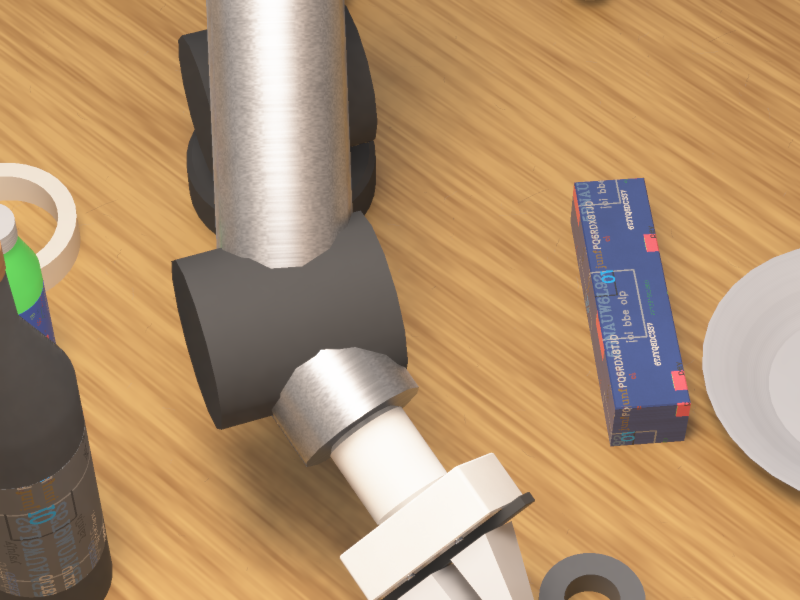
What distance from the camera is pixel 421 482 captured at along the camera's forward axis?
1.152 metres

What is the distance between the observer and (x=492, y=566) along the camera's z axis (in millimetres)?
1138

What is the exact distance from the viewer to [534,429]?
1367mm

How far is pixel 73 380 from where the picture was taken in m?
1.157

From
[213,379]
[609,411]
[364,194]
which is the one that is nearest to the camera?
[213,379]

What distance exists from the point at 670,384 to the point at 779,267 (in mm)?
131

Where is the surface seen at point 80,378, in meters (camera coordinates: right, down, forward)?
(-0.198, 0.049, 1.390)

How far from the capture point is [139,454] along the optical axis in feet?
4.448

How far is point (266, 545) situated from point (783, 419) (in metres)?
0.324

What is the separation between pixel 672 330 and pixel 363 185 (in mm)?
225

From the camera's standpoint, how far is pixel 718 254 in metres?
1.451

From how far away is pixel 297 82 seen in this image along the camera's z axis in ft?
3.773

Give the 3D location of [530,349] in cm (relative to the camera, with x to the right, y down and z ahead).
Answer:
(8.2, 3.1, 140.4)

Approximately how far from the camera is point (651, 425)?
52.94 inches

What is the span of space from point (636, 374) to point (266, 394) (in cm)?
28.1

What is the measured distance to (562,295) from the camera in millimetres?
1431

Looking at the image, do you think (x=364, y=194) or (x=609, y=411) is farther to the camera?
(x=364, y=194)

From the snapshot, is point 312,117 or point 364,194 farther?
point 364,194

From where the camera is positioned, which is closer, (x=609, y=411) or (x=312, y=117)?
(x=312, y=117)

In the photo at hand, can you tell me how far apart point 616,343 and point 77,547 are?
0.350 metres

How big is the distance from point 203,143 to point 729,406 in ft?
1.211

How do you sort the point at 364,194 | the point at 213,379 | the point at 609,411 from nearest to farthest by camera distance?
the point at 213,379 < the point at 609,411 < the point at 364,194

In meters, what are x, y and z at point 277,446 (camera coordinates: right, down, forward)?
(-0.074, 0.089, 1.359)
